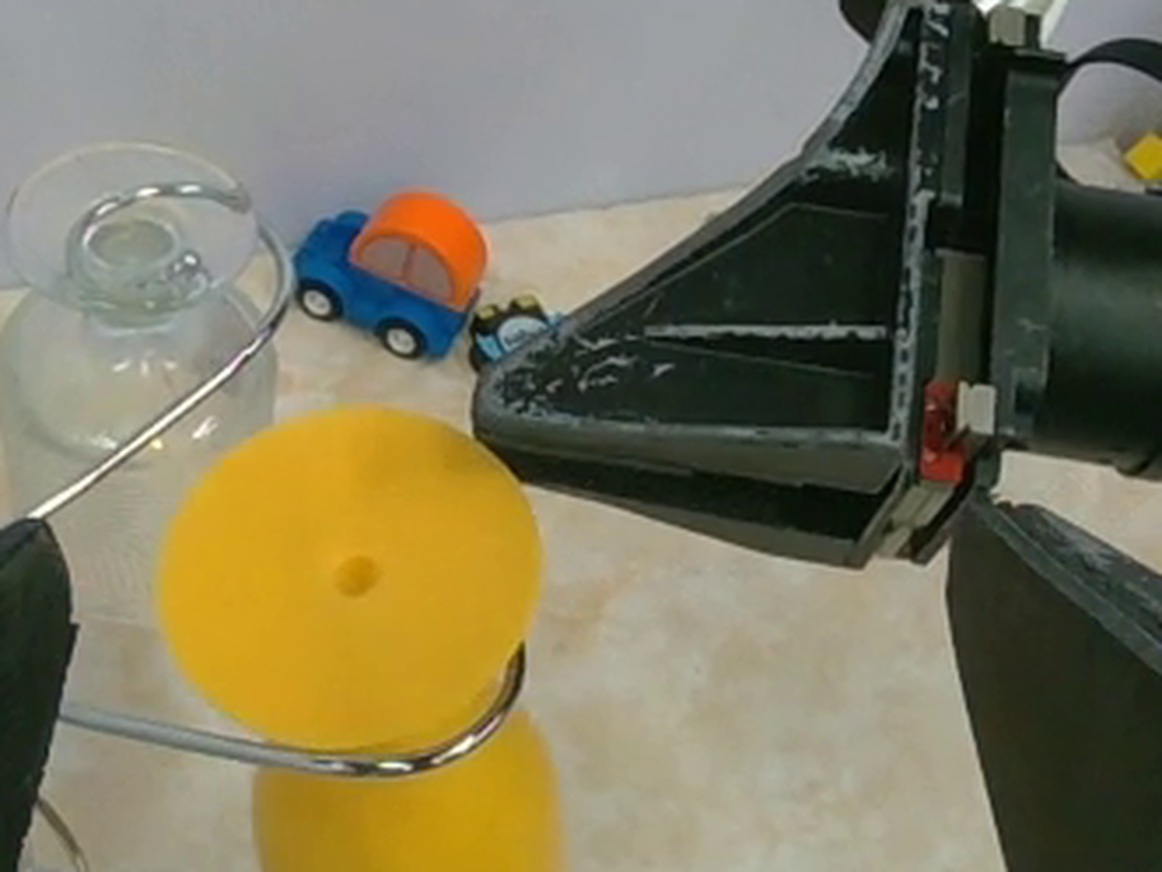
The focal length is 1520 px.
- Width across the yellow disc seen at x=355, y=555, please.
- Around 7.3 cm, I'd say.
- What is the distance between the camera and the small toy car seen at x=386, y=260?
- About 76.0 cm from the camera.
